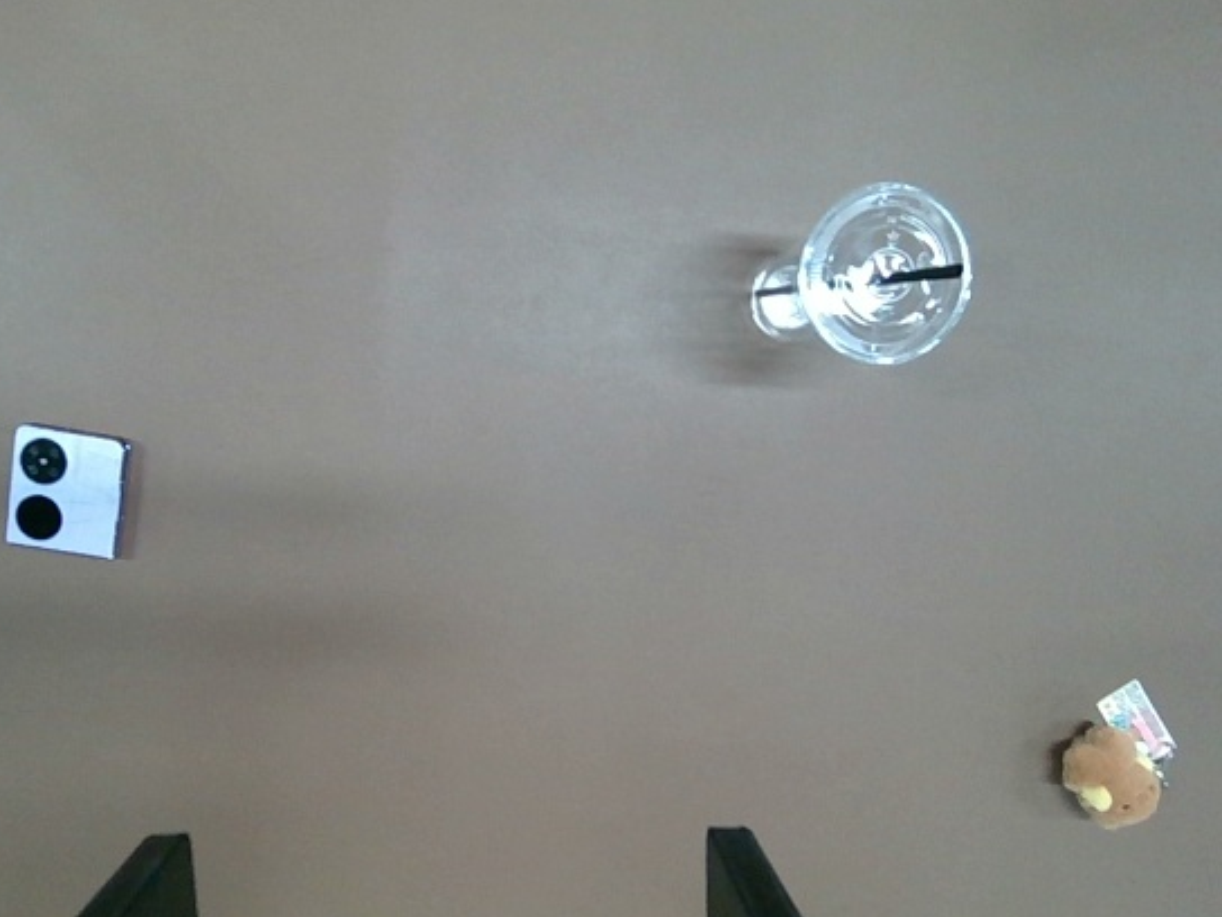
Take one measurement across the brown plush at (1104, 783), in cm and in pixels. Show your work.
Real size: about 5.7 cm
Edges: (1082, 802), (1141, 753)
Size in the image = sqrt((1141 - 1082)^2 + (802 - 753)^2) = 77 px
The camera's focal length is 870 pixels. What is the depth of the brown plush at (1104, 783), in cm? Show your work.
Depth = focal length * real size / size in the image = 870 * 5.7 / 77 = 64.4 cm
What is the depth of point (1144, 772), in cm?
65.4
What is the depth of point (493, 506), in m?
0.631
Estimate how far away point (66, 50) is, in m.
0.569
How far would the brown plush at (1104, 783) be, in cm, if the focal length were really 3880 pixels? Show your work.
Depth = focal length * real size / size in the image = 3880 * 5.7 / 77 = 287.2 cm
